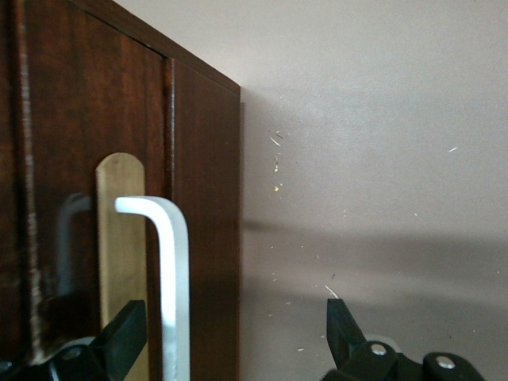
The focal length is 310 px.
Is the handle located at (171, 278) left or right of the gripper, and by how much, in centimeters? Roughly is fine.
3 centimetres to the left

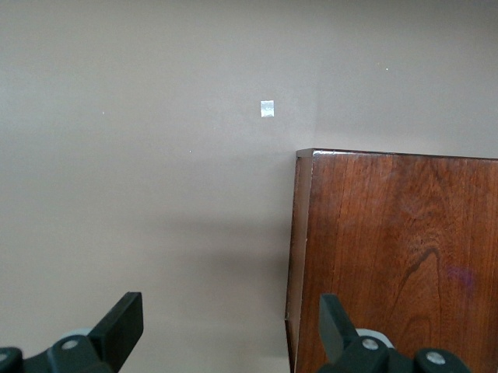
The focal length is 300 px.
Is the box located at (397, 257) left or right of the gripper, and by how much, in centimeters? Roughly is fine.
19 centimetres to the right

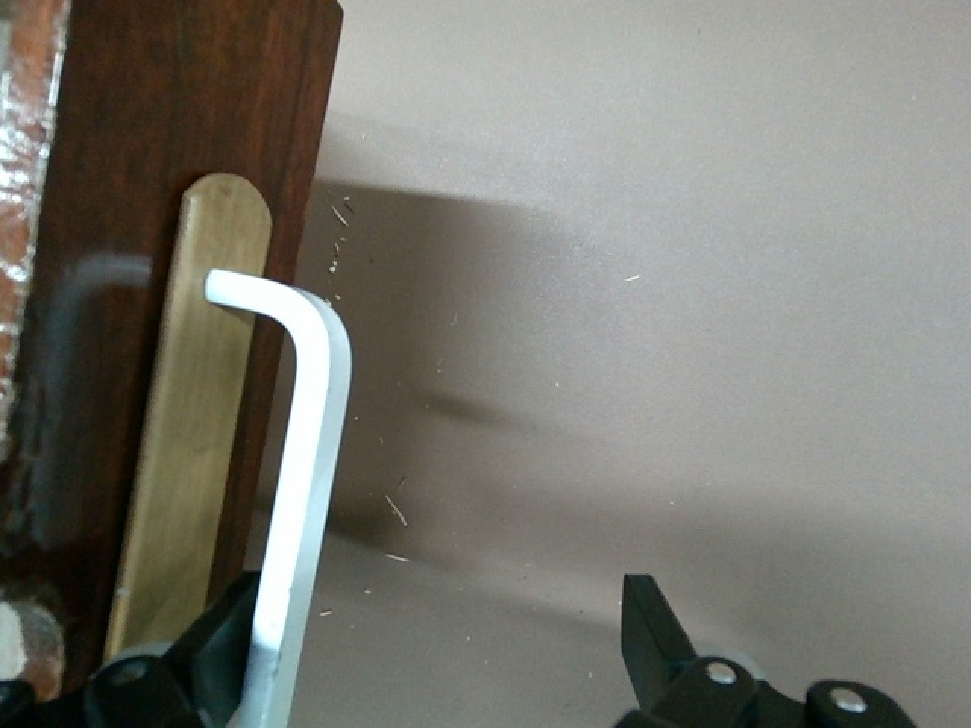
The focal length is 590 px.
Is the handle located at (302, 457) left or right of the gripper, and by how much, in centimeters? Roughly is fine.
3 centimetres to the left

